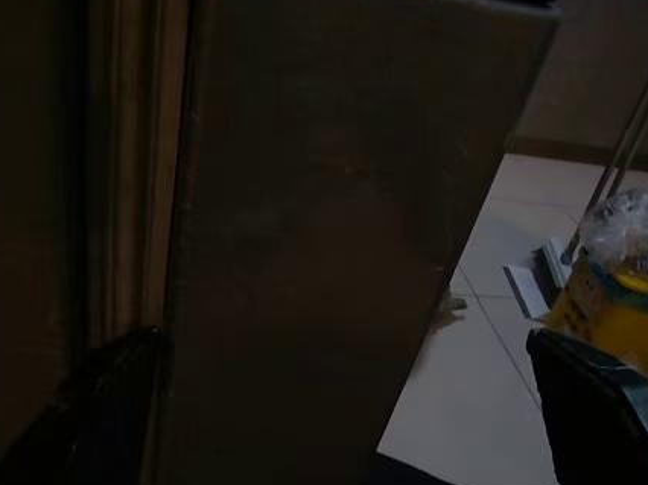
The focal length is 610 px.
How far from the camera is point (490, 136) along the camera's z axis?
10.0cm

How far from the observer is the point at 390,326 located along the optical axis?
0.361 feet

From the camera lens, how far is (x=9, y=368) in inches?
4.07

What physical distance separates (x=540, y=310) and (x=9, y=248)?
3.858ft

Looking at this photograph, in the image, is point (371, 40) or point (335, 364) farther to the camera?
point (335, 364)

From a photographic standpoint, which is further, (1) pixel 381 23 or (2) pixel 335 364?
(2) pixel 335 364

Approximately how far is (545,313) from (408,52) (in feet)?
3.838

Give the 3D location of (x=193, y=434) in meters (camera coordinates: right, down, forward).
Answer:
(-0.025, 0.038, 0.116)

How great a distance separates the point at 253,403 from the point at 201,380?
0.040 feet

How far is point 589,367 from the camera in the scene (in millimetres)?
88

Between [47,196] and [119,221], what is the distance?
0.034ft

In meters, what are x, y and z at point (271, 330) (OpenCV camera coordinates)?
(-0.009, 0.015, 0.105)

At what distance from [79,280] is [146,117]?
31mm

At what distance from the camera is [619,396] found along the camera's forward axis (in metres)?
0.080

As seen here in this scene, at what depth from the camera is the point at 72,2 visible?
2.86 inches

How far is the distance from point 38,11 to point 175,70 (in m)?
0.017

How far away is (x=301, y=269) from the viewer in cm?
9.8

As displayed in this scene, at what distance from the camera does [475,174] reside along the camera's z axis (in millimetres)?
101

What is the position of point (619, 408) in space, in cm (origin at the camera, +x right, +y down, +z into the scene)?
(3.8, 2.2, 7.9)

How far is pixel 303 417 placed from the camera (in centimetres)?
12.0
